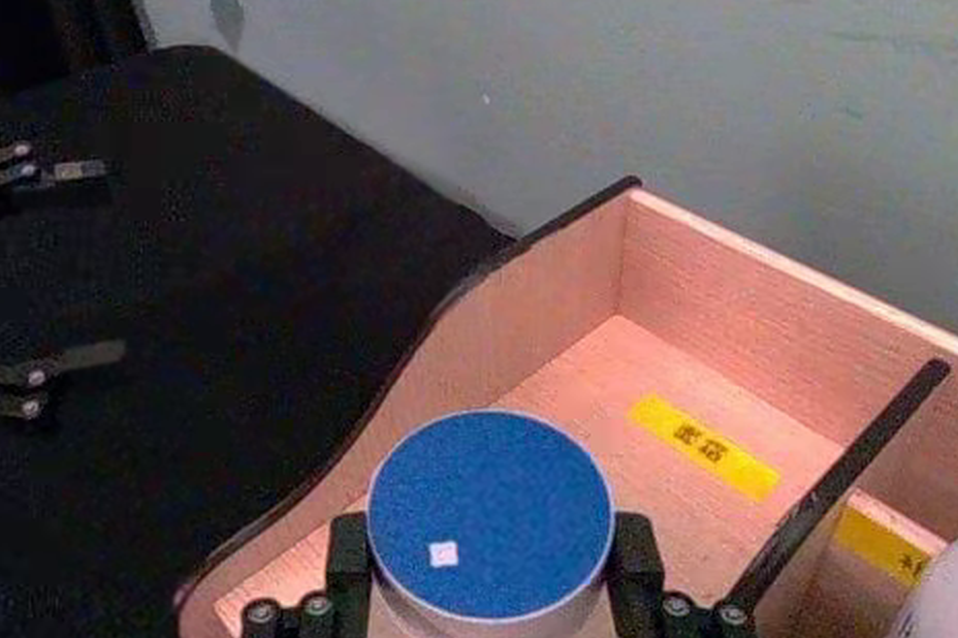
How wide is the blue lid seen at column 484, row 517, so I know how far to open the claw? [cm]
Close to 4.4 cm.
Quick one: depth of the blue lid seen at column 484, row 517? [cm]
It's roughly 14.6 cm from the lens.
